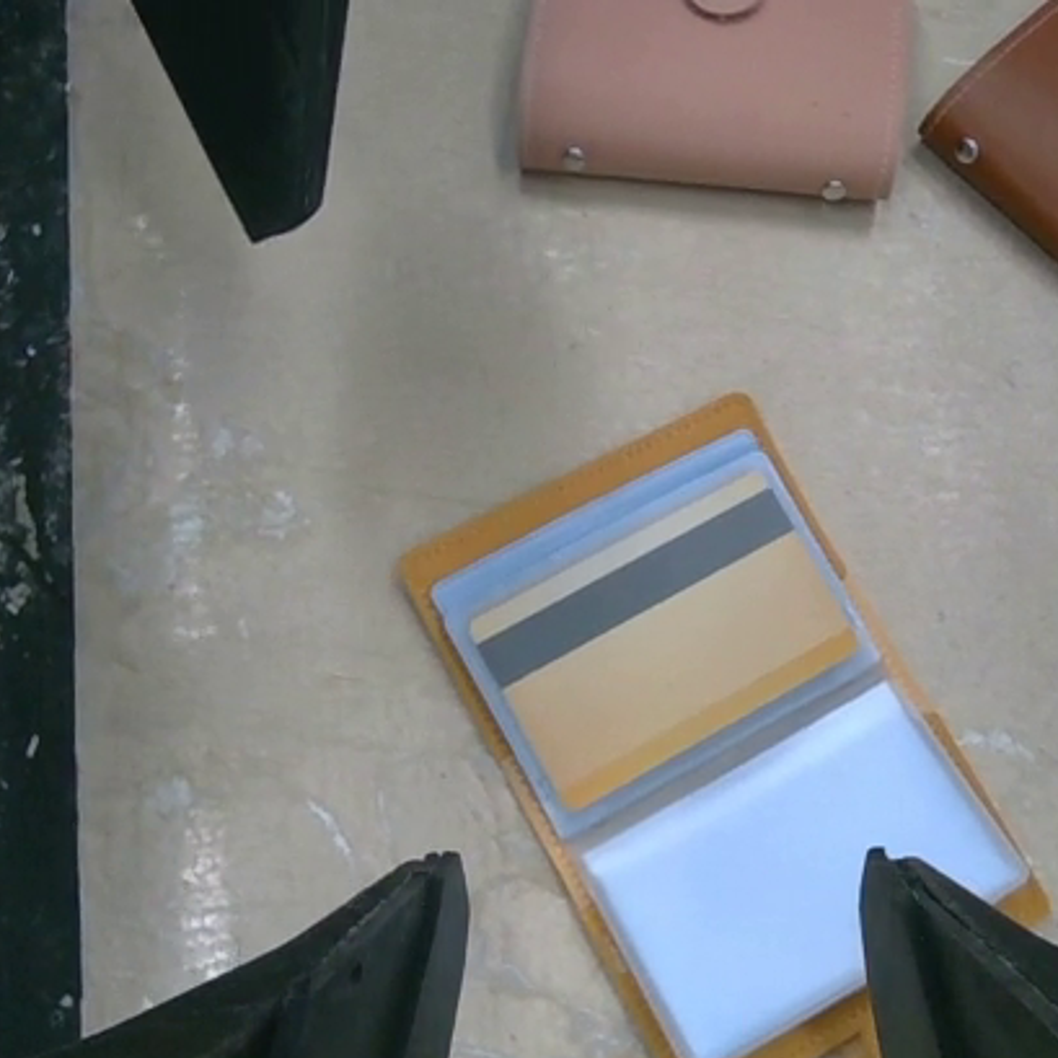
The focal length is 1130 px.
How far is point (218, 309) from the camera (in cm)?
30.7
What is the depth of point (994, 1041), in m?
0.089
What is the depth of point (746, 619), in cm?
28.7
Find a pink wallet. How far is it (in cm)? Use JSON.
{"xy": [702, 91], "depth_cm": 30.6}
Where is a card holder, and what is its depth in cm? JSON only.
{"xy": [710, 852], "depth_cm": 27.5}
